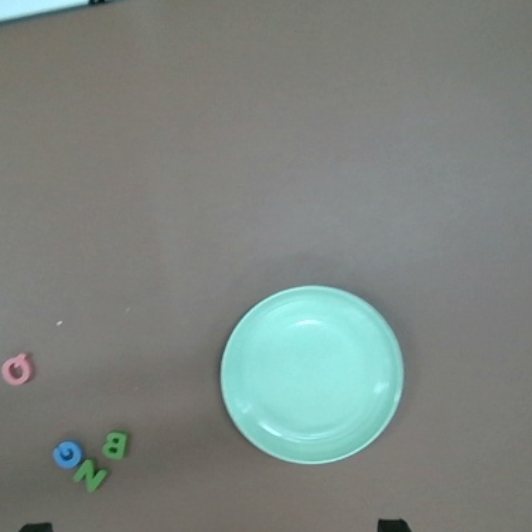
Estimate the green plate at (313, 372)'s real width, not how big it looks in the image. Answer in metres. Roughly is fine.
around 0.20 m
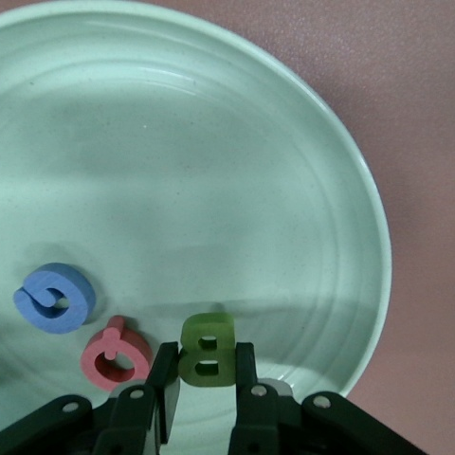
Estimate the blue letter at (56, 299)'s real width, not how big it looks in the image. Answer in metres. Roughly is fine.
around 0.03 m
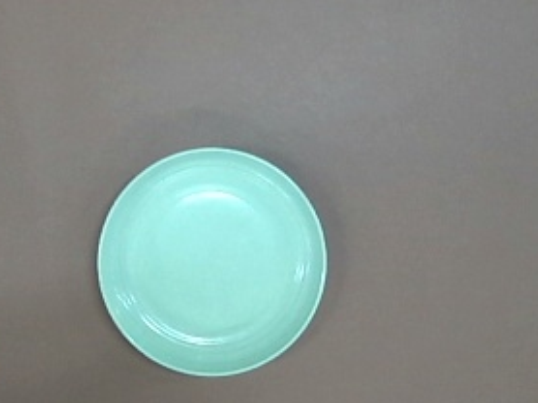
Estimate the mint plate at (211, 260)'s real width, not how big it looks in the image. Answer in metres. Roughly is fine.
around 0.20 m
